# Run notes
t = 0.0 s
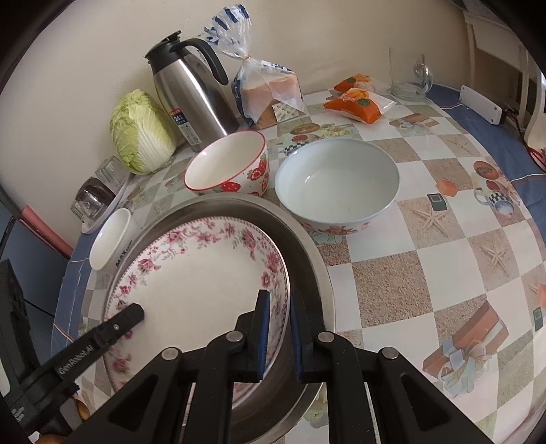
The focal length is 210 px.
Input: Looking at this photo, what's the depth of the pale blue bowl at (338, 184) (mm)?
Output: about 204 millimetres
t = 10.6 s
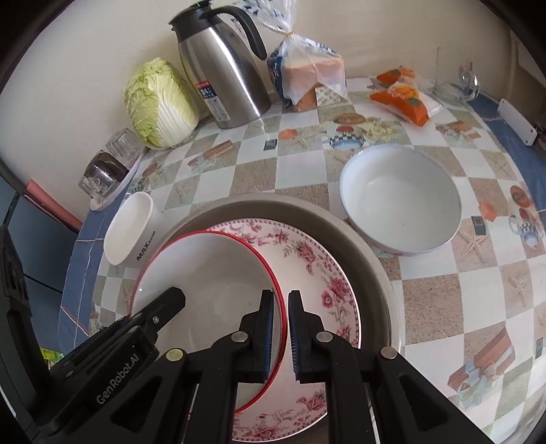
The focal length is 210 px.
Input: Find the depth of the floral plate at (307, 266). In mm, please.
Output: about 162 millimetres
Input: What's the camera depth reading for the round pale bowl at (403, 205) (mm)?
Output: about 175 millimetres
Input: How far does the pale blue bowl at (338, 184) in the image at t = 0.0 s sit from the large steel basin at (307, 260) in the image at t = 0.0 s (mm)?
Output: about 105 millimetres
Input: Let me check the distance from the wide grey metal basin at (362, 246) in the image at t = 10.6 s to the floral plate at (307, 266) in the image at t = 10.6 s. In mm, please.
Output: about 46 millimetres
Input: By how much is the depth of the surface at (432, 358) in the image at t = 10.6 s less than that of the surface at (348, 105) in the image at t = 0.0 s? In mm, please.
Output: 158 millimetres
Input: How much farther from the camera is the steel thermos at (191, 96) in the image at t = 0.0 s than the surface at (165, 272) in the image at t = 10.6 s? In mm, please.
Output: 179 millimetres
